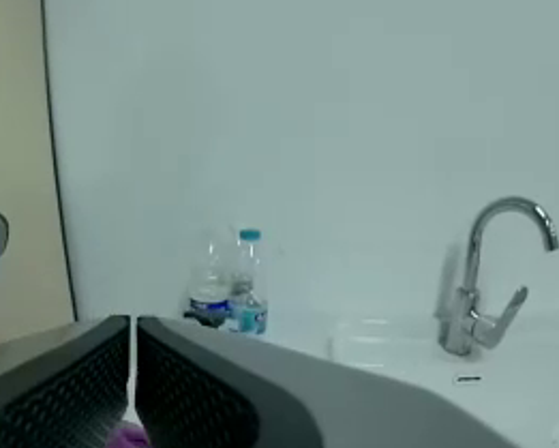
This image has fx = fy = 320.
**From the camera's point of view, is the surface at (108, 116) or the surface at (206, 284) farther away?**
The surface at (108, 116), it's more distant.

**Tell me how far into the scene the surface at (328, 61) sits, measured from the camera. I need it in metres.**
It's roughly 0.624 m from the lens.

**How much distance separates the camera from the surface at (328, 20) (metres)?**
The camera is 0.616 m from the surface at (328, 20).

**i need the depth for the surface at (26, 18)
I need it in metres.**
0.610 m, roughly.

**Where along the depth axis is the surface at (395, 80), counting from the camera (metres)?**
Around 0.618 m.

